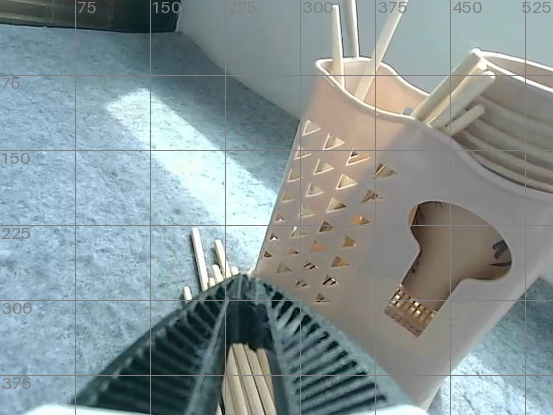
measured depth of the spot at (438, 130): 7.4 inches
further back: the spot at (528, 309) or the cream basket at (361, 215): the spot at (528, 309)
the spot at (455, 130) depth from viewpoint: 7.3 inches
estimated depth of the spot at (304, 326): 4.1 inches
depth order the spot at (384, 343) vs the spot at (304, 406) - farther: the spot at (384, 343)
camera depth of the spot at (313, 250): 10.1 inches
